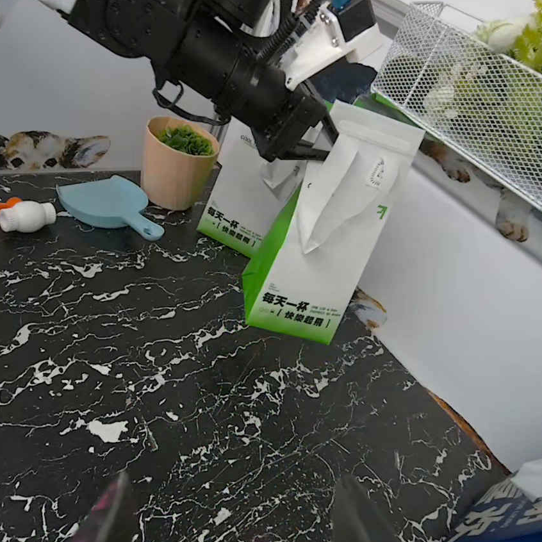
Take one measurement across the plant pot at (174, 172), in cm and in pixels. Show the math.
True size ≈ 11.7 cm
Opposite edges: (143, 154), (208, 175)
Size in pixels = √((208 - 143)² + (175 - 154)²) = 68 px
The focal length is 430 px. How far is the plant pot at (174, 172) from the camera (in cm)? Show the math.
Distance = focal length · true size / size in pixels = 430 · 11.7 / 68 = 74.0 cm
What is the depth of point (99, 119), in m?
0.84
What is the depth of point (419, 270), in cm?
70.3
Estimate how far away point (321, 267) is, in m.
0.56
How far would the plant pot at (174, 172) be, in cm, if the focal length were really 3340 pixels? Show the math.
Distance = focal length · true size / size in pixels = 3340 · 11.7 / 68 = 574.7 cm
